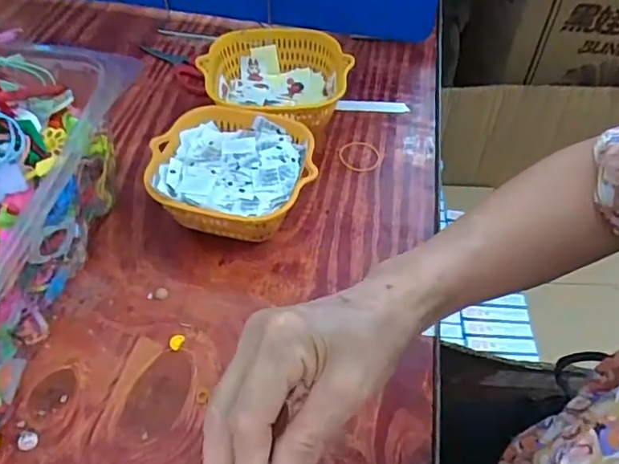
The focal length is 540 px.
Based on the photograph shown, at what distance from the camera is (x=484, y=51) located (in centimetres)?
135.8

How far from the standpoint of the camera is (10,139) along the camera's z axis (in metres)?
0.393

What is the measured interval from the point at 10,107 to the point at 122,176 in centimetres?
14.4

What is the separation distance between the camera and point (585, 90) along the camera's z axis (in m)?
0.844

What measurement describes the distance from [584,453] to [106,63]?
44.8 centimetres

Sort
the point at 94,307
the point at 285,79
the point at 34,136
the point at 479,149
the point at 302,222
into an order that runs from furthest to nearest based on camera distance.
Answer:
the point at 479,149
the point at 285,79
the point at 302,222
the point at 94,307
the point at 34,136

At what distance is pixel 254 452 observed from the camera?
23.9 cm

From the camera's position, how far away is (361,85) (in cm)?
71.0

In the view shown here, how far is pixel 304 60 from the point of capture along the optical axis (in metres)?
0.643

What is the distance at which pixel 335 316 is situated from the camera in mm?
269

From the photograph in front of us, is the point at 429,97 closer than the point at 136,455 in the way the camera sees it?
No

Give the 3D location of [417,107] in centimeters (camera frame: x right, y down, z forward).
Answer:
(12.9, -15.0, 64.3)

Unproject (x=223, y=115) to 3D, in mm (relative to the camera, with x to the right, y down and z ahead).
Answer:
(-85, -115, 533)

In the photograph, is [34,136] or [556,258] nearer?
[556,258]

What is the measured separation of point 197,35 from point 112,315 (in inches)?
16.95

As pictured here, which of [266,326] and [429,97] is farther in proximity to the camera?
[429,97]

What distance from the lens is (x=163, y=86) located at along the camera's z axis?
66.3cm

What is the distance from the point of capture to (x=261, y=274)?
48.0 cm

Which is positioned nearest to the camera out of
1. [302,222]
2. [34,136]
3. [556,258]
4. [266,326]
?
[266,326]

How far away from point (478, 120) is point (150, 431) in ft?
2.316

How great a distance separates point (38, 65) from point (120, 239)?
0.165 meters

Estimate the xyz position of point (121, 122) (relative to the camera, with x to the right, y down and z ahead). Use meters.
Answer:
(-0.215, -0.125, 0.621)

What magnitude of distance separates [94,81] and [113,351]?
22.9cm
